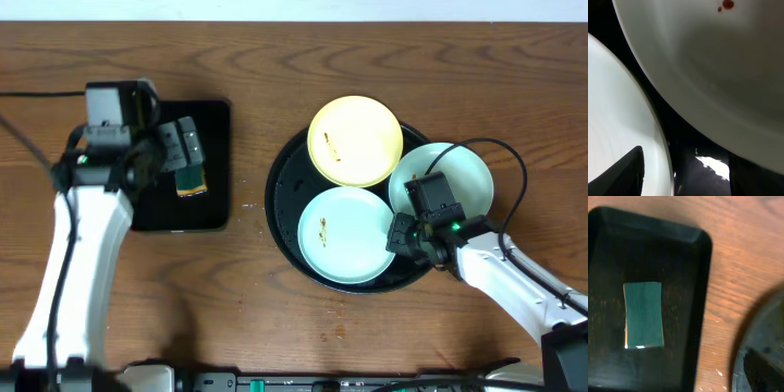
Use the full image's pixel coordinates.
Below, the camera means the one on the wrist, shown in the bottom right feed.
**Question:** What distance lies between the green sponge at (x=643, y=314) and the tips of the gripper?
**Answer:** 15.1 centimetres.

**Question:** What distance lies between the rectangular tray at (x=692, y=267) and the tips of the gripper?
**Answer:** 22.6 centimetres.

